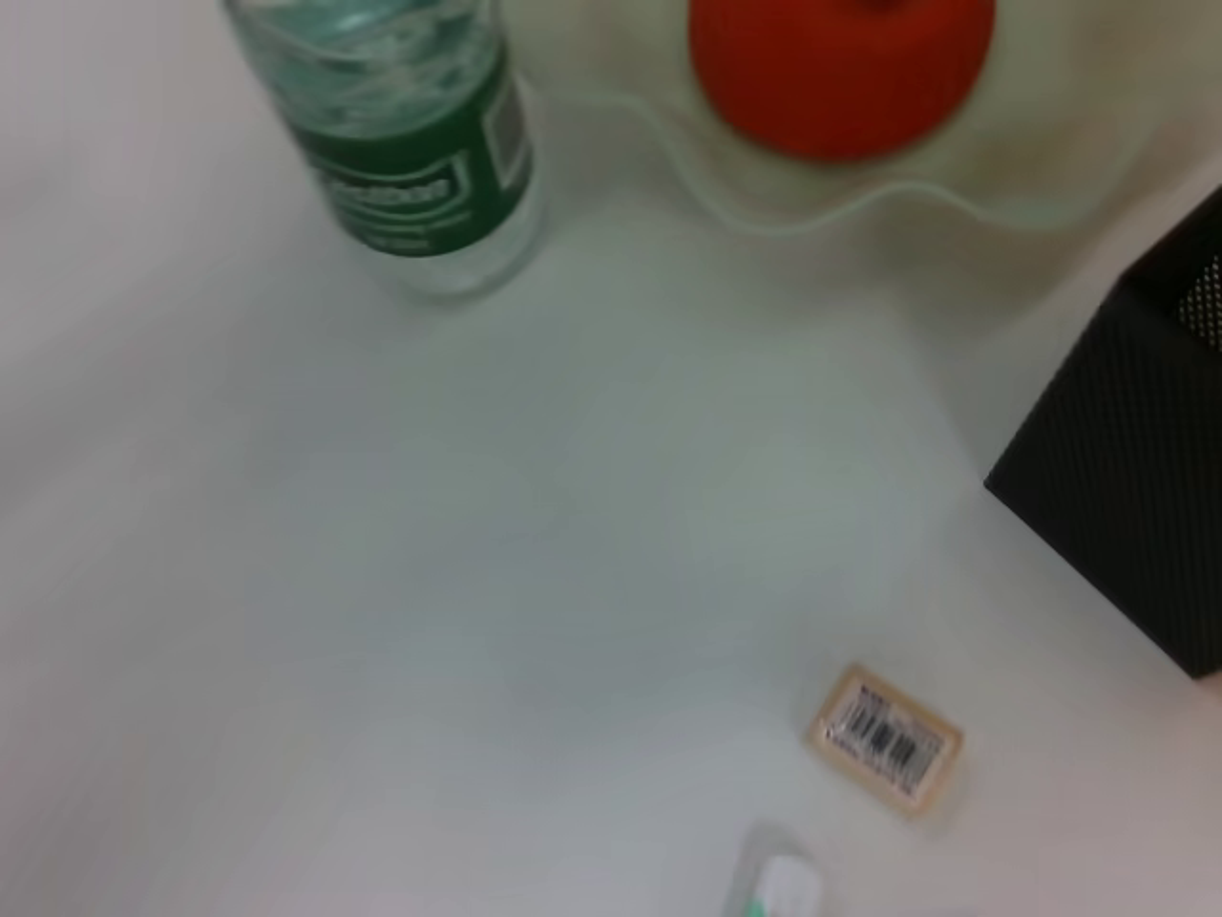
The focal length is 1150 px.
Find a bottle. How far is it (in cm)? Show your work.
Pixel: (411, 155)
Edges: (305, 160), (526, 94)
Apparent span = √((526 − 305)² + (160 − 94)²) = 231 px
Real span ≈ 5.8 cm
Distance = focal length × real span ÷ apparent span = 1150 × 5.8 ÷ 231 = 28.9 cm
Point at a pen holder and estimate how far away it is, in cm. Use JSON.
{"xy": [1146, 480], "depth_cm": 24.2}
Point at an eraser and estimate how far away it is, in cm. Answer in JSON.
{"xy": [883, 734], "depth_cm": 28.3}
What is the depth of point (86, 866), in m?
0.286
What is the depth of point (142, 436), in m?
0.327
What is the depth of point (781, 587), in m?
0.300
